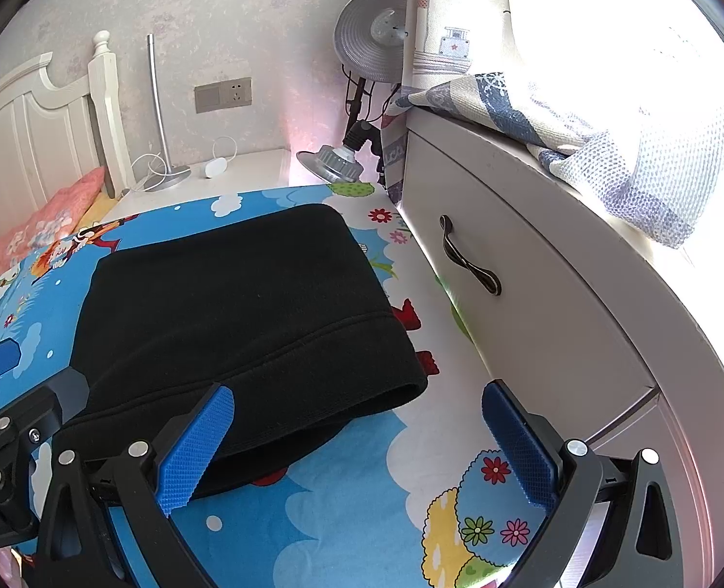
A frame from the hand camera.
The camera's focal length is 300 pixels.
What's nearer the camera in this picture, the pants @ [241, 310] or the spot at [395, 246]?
the pants @ [241, 310]
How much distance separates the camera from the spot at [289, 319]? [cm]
roughly 19.5cm
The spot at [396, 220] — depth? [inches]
roughly 17.3in
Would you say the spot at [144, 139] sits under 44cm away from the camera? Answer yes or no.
no
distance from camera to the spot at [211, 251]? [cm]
roughly 25.8cm
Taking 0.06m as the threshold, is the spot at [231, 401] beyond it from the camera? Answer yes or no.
yes
